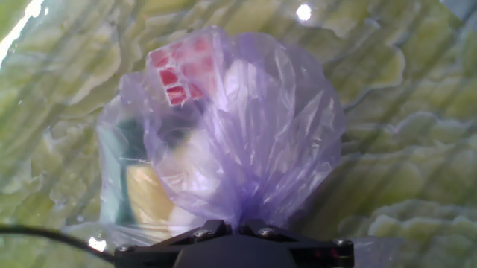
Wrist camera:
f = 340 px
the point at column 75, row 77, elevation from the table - 0 millimeters.
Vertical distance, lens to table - 358 millimeters.
